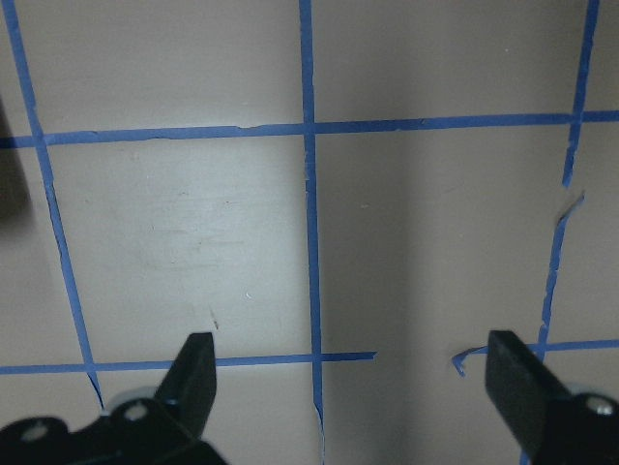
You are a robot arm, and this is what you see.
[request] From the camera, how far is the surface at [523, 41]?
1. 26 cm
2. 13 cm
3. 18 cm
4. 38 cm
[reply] 4
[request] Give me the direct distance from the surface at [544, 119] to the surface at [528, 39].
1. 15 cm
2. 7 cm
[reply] 2
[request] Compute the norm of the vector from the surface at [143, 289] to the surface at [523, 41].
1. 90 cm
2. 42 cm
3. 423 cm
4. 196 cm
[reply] 2
